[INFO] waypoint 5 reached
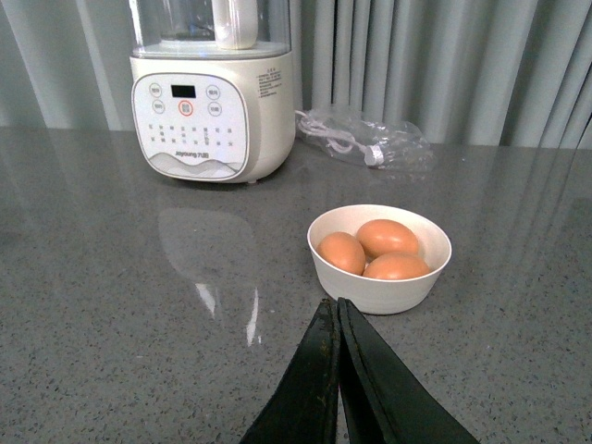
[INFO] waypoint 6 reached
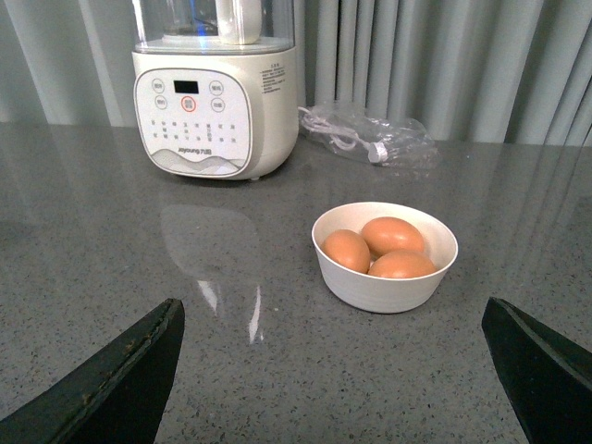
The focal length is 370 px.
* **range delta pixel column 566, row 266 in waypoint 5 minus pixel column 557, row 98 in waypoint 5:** -28.5 cm
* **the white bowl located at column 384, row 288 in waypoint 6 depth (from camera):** 26.4 cm
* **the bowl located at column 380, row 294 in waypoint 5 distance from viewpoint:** 27.2 cm
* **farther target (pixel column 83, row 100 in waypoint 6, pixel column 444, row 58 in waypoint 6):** Pixel column 83, row 100 in waypoint 6
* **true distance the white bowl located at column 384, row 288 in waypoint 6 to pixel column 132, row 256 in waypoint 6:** 24.3 cm
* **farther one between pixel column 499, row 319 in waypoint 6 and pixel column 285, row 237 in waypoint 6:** Pixel column 285, row 237 in waypoint 6
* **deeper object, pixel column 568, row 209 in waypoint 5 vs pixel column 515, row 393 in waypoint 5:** Pixel column 568, row 209 in waypoint 5
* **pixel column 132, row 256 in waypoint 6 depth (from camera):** 35.8 cm
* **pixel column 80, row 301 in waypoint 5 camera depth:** 30.8 cm
